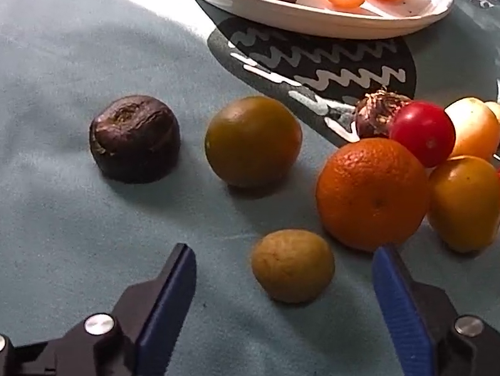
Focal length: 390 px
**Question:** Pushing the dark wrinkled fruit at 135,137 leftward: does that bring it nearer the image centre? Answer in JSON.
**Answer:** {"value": "no"}

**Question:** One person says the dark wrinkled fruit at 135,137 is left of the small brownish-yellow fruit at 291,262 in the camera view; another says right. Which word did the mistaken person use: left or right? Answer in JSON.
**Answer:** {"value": "right"}

